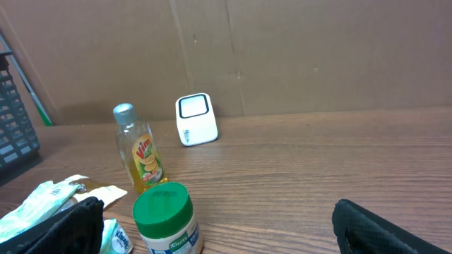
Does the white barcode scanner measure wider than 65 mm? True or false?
True.

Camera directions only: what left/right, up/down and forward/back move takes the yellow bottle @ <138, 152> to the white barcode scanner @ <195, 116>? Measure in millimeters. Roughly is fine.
Right: 71 mm, up: 65 mm, forward: 167 mm.

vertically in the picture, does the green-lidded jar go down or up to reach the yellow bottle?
Up.

